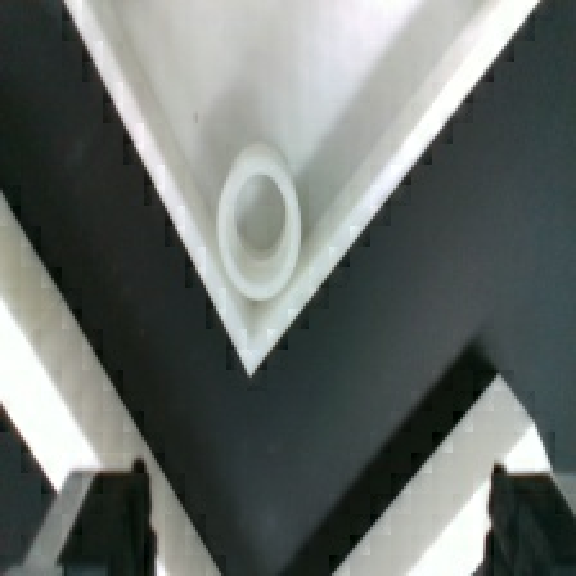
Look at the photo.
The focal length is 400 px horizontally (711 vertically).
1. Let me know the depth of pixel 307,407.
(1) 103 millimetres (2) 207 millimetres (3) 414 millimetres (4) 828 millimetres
(2) 207 millimetres
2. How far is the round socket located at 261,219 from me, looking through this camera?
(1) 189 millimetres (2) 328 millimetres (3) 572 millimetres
(1) 189 millimetres
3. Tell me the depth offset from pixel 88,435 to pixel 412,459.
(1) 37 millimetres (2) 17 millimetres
(1) 37 millimetres
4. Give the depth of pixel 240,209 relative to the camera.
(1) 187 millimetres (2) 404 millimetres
(1) 187 millimetres
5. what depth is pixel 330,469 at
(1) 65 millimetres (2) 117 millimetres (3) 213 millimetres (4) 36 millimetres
(3) 213 millimetres
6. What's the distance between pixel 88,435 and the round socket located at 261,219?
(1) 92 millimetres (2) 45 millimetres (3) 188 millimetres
(1) 92 millimetres
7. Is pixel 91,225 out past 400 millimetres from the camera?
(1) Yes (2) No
(2) No
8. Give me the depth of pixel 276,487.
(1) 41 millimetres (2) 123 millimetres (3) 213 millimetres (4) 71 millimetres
(3) 213 millimetres
